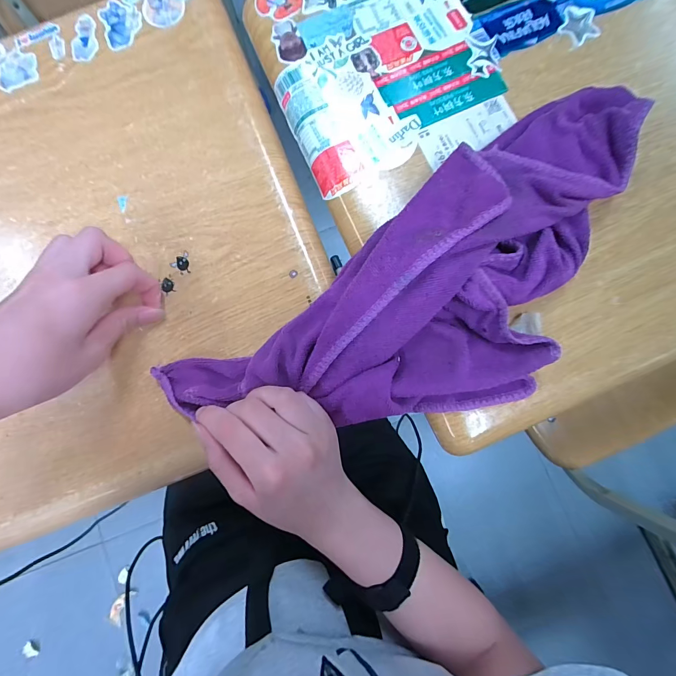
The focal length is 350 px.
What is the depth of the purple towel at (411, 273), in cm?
22.4
